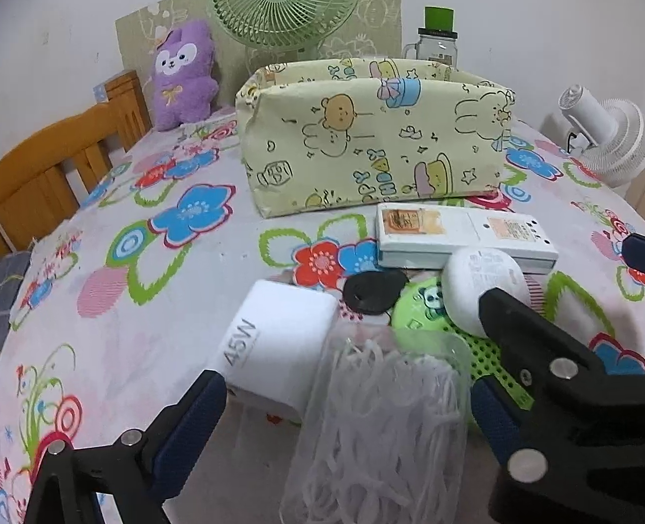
Input: Depth check: which is nearer the camera, point 231,131 or point 141,247?
Output: point 141,247
Input: Is point 388,73 less than 13 centimetres out from the lens? (yes/no)
Output: no
Input: Is it the case that point 337,363 lies farther from the camera than point 388,160? (yes/no)
Output: no
Input: I want to know how far point 141,247 is from point 231,131. No need to be exact.
Output: 26 centimetres
Input: Say the depth of point 214,231. No need to be exact.
Output: 23 centimetres
